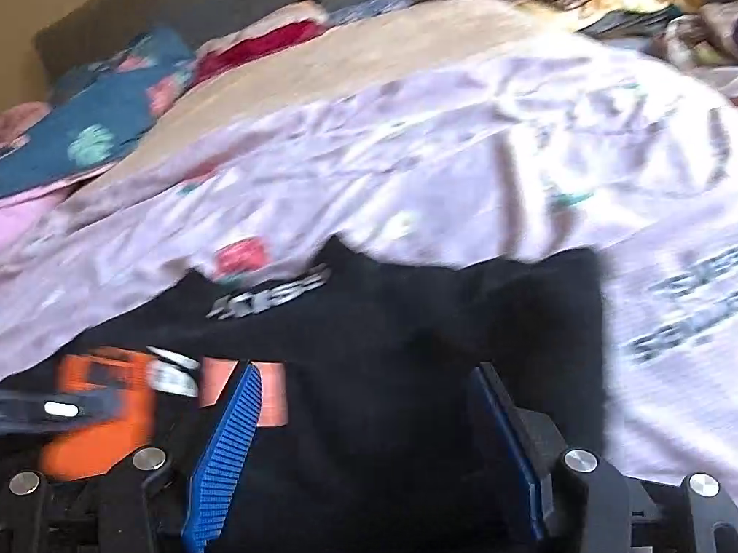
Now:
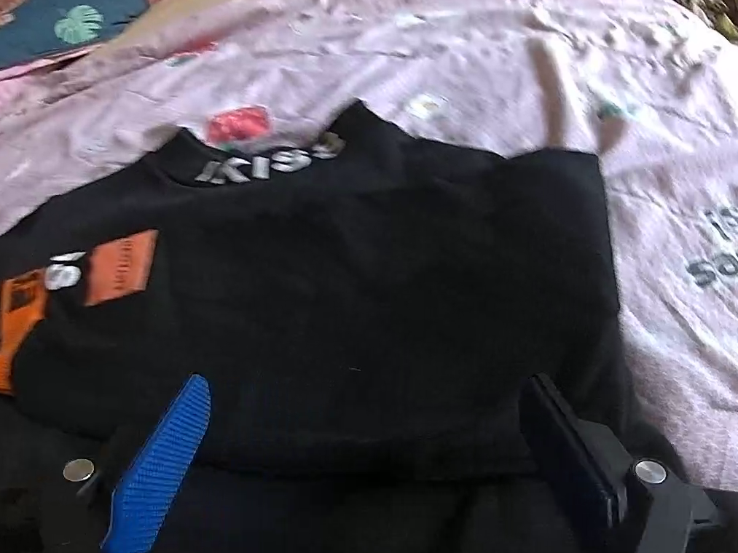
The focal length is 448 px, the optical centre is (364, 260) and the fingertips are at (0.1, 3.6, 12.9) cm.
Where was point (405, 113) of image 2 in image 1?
[382, 235]
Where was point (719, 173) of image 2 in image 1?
[670, 242]
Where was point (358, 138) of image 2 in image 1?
[341, 268]
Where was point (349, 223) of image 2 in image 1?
[335, 346]
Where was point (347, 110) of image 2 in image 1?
[330, 239]
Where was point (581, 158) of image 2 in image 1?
[530, 265]
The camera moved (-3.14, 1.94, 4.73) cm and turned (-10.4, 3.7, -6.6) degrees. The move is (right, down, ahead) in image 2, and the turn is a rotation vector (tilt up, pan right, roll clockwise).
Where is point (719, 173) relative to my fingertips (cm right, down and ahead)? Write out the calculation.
Match in image 1: (670, 242)
Lens distortion: too large to triangulate
Estimated depth ~ 20.8 cm
Right of the camera ~ 21.9 cm
Down from the camera ~ -5.4 cm
From the fingertips = (right, down, depth) - fingertips = (21.9, -5.4, 20.8) - (0.1, 3.6, 12.9) = (21.8, -9.0, 7.9) cm
Between the fingers? no
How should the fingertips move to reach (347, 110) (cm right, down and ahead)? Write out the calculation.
Match in image 1: (330, 239)
Lens distortion: too large to triangulate
Estimated depth ~ 26.9 cm
Right of the camera ~ -1.1 cm
Down from the camera ~ -9.4 cm
From the fingertips = (right, down, depth) - fingertips = (-1.1, -9.4, 26.9) - (0.1, 3.6, 12.9) = (-1.2, -13.0, 14.0) cm
Between the fingers? no
